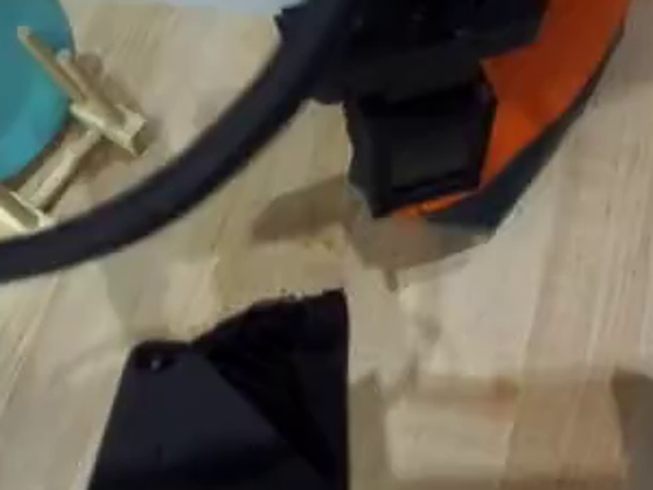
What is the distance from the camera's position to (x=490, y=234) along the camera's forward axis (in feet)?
1.21

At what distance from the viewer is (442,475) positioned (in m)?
0.33

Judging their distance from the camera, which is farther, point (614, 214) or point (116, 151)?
point (116, 151)

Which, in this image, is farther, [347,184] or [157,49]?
[157,49]

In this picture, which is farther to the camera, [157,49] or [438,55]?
[157,49]

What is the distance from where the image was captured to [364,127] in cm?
23.0

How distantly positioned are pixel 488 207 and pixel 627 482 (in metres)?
0.13

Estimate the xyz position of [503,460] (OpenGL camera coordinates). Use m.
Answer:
(0.074, -0.090, -0.326)

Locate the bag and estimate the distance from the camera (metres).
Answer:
(586, 5), 0.334 metres

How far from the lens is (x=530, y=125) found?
0.34 metres

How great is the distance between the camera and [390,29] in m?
0.20

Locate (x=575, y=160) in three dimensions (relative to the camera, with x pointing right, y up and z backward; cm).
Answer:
(11.9, 4.0, -37.5)

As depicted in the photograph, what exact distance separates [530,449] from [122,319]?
0.645 ft

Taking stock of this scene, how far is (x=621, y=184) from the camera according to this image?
36.6 cm

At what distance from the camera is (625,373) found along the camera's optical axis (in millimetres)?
332

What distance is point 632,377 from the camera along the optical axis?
13.02 inches

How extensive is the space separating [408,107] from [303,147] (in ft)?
0.59

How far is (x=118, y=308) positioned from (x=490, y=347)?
177mm
